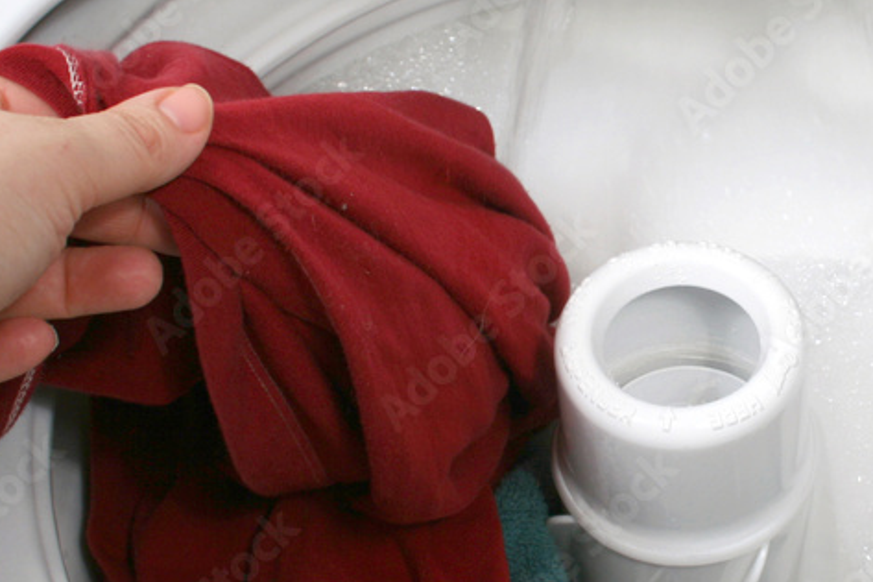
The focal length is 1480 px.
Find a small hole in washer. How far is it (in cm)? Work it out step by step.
Pixel: (681, 346)
Opposite edges: (598, 350), (761, 342)
Apparent size = sqrt((761 - 598)^2 + (350 - 342)^2) = 163 px
Real size ≈ 7.5 cm
Depth = focal length * real size / apparent size = 1480 * 7.5 / 163 = 68.1 cm
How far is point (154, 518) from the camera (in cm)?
62.2
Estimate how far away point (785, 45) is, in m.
0.787
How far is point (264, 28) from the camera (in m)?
0.759
